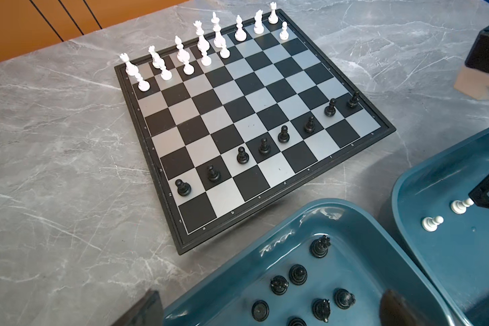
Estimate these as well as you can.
Q: How big is the sideways gap from the hand to the board at (x=200, y=115), and which way? In cm, please.
A: 9.9 cm left
Q: Using the camera on my hand, how far up or down is the board at (x=200, y=115) from where I point? In cm, please.
A: 1.2 cm up
Q: Tell me how much farther the gripper must advance to line up with the white pawn at (x=429, y=223). In cm, please.
A: around 15.7 cm
Q: I need the approach-axis distance from the fingertips to the board at (x=200, y=115). In cm, please.
A: around 26.8 cm
Q: The white pawn at (x=429, y=223) - right of the hand or not?
A: yes
